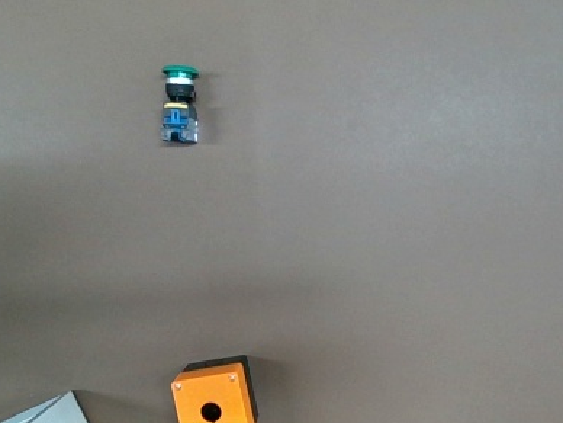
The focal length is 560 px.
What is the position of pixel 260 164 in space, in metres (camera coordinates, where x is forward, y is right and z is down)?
(0.635, -0.022, -0.051)

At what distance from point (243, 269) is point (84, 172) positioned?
8.15 inches

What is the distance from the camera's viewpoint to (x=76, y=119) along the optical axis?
653mm

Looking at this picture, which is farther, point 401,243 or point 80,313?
point 80,313

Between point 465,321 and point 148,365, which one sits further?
point 148,365

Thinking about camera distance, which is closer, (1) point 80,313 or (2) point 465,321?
(2) point 465,321

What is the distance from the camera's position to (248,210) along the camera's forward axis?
2.094 ft

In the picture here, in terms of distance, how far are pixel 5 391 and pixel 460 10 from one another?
2.218 ft

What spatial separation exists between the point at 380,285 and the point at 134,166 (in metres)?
0.31

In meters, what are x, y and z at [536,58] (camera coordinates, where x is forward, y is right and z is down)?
(0.597, 0.277, -0.166)

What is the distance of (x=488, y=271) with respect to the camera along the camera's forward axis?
61.2 cm

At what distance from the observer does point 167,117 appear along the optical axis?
0.61 metres

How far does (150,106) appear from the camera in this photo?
644 mm

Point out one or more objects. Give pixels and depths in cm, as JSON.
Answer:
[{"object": "green-capped switch", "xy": [179, 103], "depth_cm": 60.7}]

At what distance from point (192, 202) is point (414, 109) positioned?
267 mm

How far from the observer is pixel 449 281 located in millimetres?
618

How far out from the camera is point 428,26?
608 mm

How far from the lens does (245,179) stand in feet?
2.09
